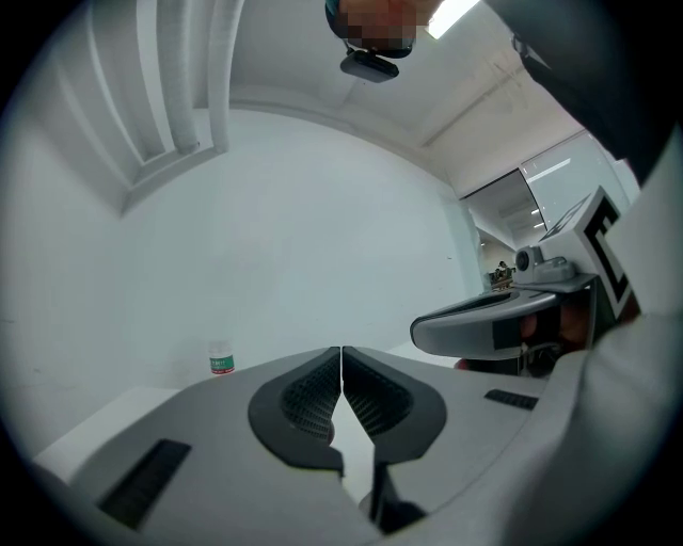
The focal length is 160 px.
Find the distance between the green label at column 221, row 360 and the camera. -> 21.0cm
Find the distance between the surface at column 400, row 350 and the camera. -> 64.6cm
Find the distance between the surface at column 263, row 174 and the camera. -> 75.8cm
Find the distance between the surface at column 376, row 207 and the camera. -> 106.7cm
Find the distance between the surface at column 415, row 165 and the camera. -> 155.7cm
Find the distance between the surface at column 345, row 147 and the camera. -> 109.7cm
